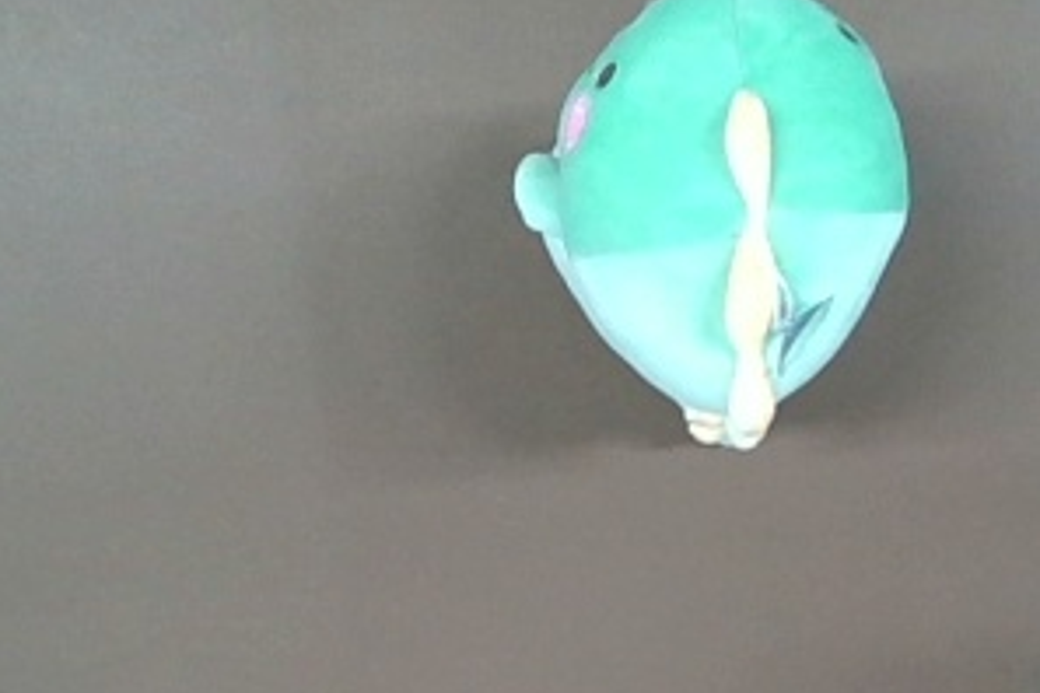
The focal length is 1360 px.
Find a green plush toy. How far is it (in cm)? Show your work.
Position in the image: (716, 204)
Edge pixels: (602, 339), (856, 40)
Apparent size = √((856 − 602)² + (339 − 40)²) = 392 px
Actual size ≈ 11.2 cm
Distance = focal length × actual size ÷ apparent size = 1360 × 11.2 ÷ 392 = 38.9 cm
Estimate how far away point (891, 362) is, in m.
0.556
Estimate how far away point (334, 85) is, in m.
0.529
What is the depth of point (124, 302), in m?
0.550
